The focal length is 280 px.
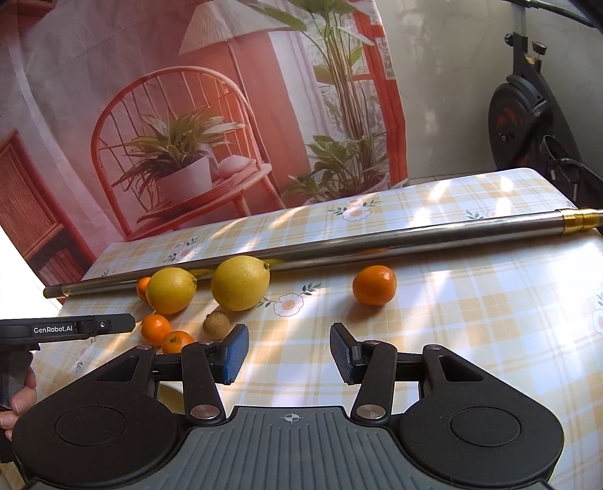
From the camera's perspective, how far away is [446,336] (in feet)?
0.647

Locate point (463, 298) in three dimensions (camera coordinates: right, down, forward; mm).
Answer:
(156, 31, 215)

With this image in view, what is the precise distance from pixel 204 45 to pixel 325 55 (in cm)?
32.0

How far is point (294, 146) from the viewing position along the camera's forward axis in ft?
2.358

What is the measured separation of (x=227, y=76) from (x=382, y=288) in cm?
59.9

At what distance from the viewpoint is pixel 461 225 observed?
0.244 m

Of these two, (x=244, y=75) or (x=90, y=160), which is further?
(x=244, y=75)

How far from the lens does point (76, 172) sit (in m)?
0.498

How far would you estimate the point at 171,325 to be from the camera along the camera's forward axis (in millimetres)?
311

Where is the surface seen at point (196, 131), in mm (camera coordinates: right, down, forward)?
(-216, -310, 584)

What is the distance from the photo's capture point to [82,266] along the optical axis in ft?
1.976

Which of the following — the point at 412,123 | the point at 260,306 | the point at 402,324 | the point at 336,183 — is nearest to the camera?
the point at 402,324

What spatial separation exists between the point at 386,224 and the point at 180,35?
59.7cm

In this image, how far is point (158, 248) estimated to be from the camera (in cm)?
47.5

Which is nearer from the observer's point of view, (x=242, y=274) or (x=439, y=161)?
(x=242, y=274)

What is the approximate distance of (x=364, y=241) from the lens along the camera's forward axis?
0.276 metres

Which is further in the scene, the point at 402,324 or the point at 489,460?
the point at 402,324

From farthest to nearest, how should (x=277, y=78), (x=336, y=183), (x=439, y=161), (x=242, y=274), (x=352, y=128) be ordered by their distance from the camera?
(x=439, y=161), (x=336, y=183), (x=352, y=128), (x=277, y=78), (x=242, y=274)

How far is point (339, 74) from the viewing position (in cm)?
64.2

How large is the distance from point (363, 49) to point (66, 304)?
0.996 meters

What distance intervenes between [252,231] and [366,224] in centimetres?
16.9

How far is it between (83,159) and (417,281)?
0.698 meters

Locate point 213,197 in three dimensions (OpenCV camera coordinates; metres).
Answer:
(-0.190, -0.167, 0.681)
